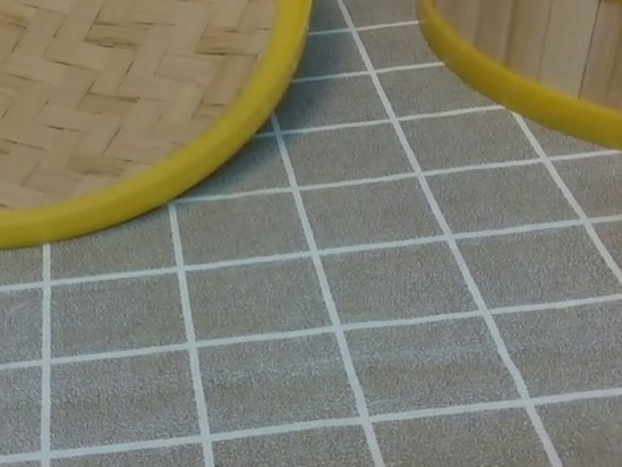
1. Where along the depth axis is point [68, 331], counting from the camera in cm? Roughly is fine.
~33 cm
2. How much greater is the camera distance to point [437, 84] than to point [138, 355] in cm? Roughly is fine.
~13 cm
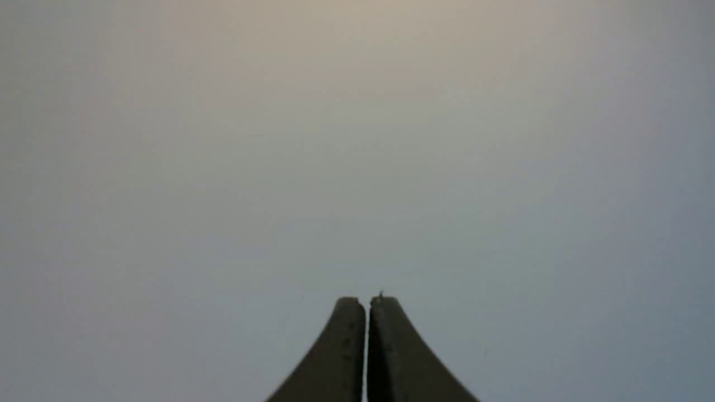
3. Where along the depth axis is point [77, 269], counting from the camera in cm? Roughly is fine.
~39 cm
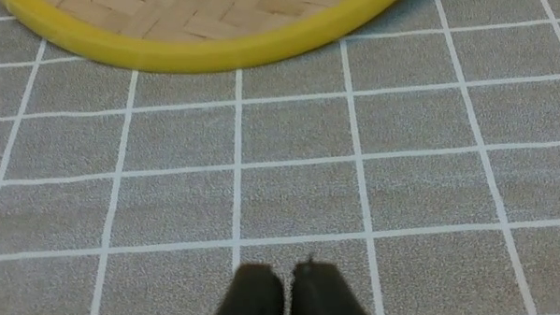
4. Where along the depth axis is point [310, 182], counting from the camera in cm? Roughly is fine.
~32 cm
